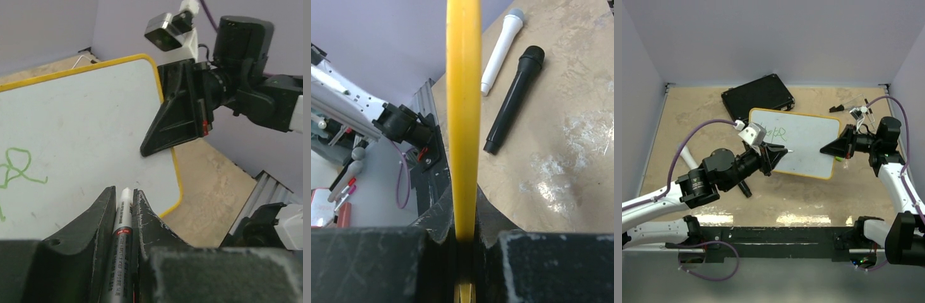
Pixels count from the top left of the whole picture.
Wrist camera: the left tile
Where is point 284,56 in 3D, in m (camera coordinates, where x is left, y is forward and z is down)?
(-0.302, 0.572, -0.216)

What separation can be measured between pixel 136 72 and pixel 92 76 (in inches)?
2.25

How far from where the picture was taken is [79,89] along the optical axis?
0.26 m

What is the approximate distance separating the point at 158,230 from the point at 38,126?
0.640ft

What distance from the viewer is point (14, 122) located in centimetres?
22.4

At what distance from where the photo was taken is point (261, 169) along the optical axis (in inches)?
28.95

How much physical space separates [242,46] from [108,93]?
18.9cm

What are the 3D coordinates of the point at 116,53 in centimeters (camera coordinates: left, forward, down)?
(12.1, 85.9, -34.5)

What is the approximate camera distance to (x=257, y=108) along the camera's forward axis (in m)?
0.33

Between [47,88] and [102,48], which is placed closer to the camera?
[47,88]

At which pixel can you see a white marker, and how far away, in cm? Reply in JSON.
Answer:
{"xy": [122, 227], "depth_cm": 10.7}

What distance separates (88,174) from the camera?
0.884 ft

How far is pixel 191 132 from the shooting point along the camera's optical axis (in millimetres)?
331

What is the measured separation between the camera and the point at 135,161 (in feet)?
1.00

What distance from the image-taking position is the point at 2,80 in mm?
653

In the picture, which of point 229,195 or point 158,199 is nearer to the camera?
point 158,199

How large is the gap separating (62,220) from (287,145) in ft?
2.01

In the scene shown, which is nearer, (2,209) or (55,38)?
(2,209)
